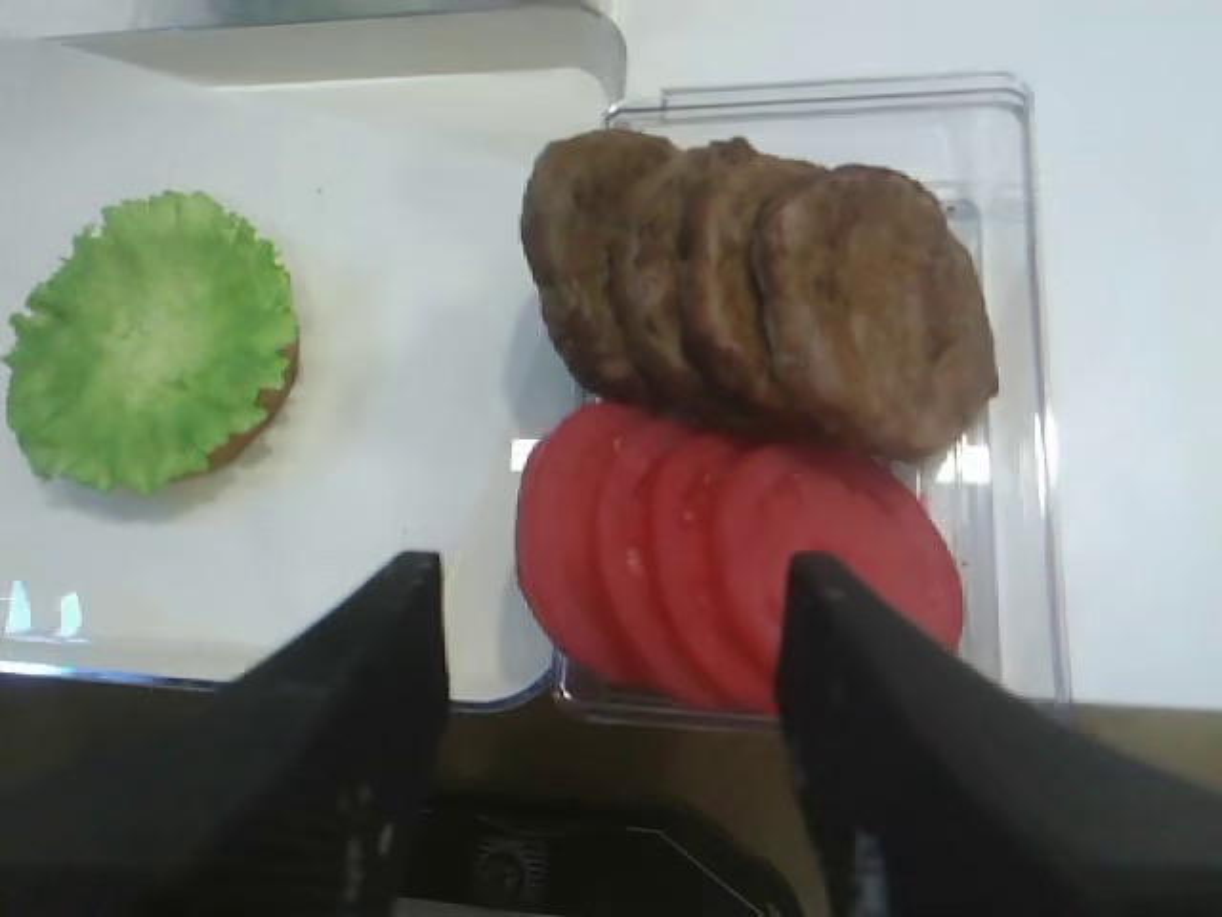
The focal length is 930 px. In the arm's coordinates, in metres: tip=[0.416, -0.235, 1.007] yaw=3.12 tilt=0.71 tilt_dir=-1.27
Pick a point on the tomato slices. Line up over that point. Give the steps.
Tomato slices: at (736, 575)
Going straight down, the gripper lands at: (741, 667)
Error right in the image ≈ -0.001 m
Error up in the image ≈ 0.024 m
Image right, in the arm's axes = (cos(yaw), sin(yaw)) = (cos(3.12), sin(3.12)) = (-1.000, 0.022)
Image up, in the arm's axes = (-sin(yaw), cos(yaw)) = (-0.022, -1.000)
Move = error right · image right + error up · image up = -0.001 · (-1.000, 0.022) + 0.024 · (-0.022, -1.000) = (0.000, -0.024) m
Goal = tip + move = (0.416, -0.235) + (0.000, -0.024) = (0.416, -0.259) m
Distance to move = √(0.000² + (-0.024)²) = 0.024 m
Lined up before the move (within 0.02 m)? 0.024 ≥ 0.02, so no
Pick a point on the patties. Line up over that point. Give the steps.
Patties: at (772, 293)
Going straight down, the gripper lands at: (741, 667)
Error right in the image ≈ 0.014 m
Error up in the image ≈ 0.100 m
Image right, in the arm's axes = (cos(yaw), sin(yaw)) = (cos(3.12), sin(3.12)) = (-1.000, 0.022)
Image up, in the arm's axes = (-sin(yaw), cos(yaw)) = (-0.022, -1.000)
Move = error right · image right + error up · image up = 0.014 · (-1.000, 0.022) + 0.100 · (-0.022, -1.000) = (-0.016, -0.100) m
Goal = tip + move = (0.416, -0.235) + (-0.016, -0.100) = (0.400, -0.335) m
Distance to move = √((-0.016)² + (-0.100)²) = 0.101 m
Lined up before the move (within 0.02 m)? 0.101 ≥ 0.02, so no
